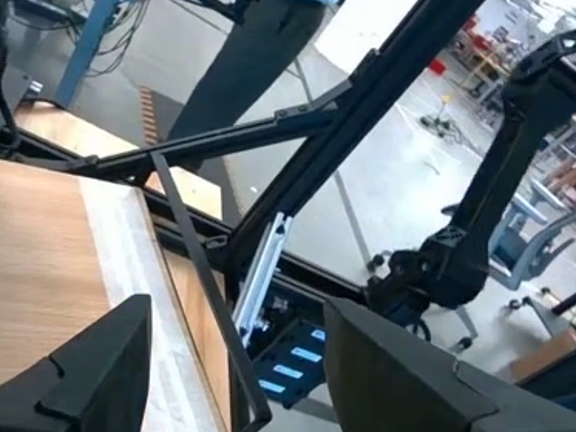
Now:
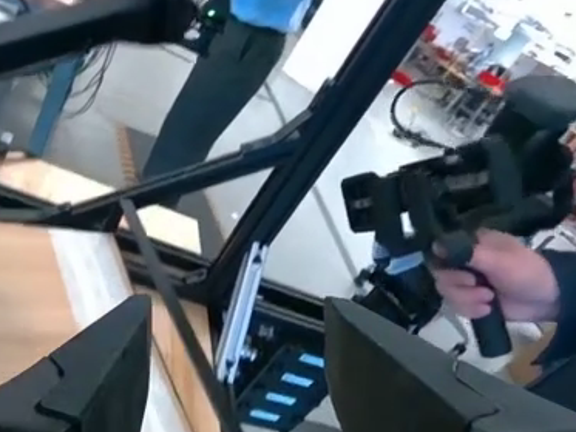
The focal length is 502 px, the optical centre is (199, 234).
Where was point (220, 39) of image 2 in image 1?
[256, 7]
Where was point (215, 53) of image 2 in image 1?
[251, 21]
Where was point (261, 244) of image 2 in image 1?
[286, 215]
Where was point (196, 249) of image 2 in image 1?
[218, 215]
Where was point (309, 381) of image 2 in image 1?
[318, 357]
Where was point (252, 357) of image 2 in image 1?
[264, 328]
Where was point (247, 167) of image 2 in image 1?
[282, 133]
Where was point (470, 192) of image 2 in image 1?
moved
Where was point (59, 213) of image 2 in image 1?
[85, 165]
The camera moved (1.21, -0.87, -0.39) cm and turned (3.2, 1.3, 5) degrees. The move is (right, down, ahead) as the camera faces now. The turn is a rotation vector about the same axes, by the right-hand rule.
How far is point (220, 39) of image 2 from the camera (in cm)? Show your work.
Same point in image 1: (256, 7)
Lens distortion: small
With the camera's turn undone = (256, 7) rotated by (-3.2, -1.3, -5) degrees = (225, 37)
Disparity in x = 225 - 220 = 5 px, too small to triangulate
Depth by eye ≈ 156.5 cm
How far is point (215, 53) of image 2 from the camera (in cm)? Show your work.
Same point in image 1: (251, 21)
Lens distortion: small
With the camera's turn undone = (251, 21) rotated by (-3.2, -1.3, -5) degrees = (221, 51)
Disparity in x = 221 - 215 = 6 px, too small to triangulate
Depth by eye ≈ 159.3 cm
